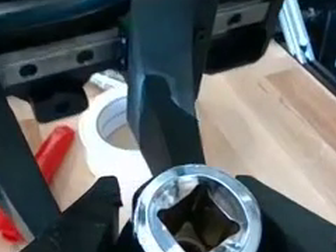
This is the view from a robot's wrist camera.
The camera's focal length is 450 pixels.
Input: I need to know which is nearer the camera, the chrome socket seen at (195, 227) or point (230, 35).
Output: The chrome socket seen at (195, 227)
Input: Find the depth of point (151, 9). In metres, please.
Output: 0.136 metres
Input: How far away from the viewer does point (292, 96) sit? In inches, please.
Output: 20.4 inches
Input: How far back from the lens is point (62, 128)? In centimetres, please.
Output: 47.9 centimetres
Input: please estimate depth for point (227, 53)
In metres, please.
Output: 0.195 metres
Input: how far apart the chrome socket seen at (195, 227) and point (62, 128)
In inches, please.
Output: 16.2 inches
